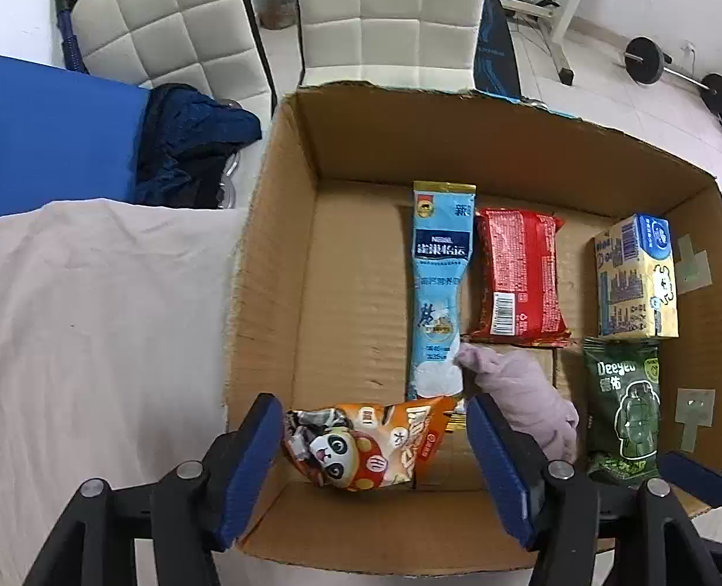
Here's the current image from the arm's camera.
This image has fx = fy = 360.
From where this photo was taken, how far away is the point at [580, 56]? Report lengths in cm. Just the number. 127.2
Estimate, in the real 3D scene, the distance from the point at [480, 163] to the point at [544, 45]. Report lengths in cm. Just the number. 173.5
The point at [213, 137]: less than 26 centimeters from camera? no
